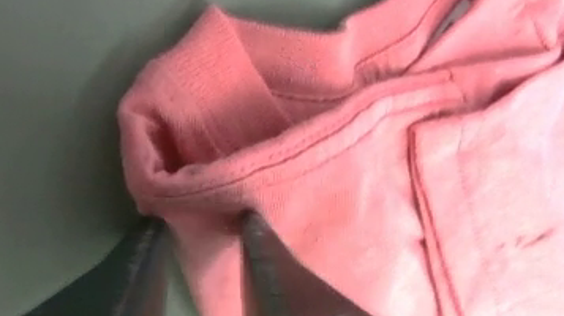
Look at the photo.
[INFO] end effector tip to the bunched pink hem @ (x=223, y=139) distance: 22 mm
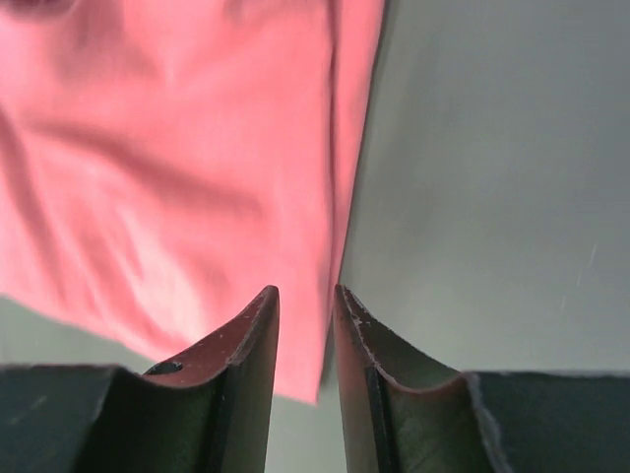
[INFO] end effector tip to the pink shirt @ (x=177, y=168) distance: 115 mm
